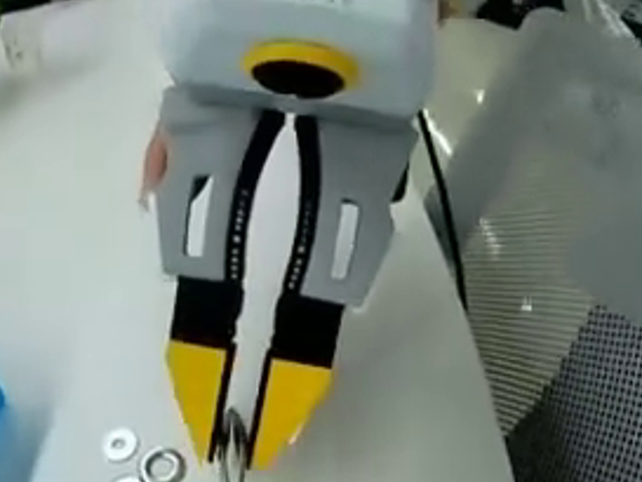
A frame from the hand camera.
the surface at [476, 358] distance from lens = 239 millimeters
the surface at [622, 280] depth from viewpoint = 235 millimeters
distance camera to the surface at [76, 457] = 182 millimeters
distance the surface at [306, 189] to the surface at [78, 306] = 169 millimeters
the surface at [306, 189] camera distance = 170 millimeters
nearest pick (the surface at [3, 325], the surface at [518, 316]) = the surface at [3, 325]
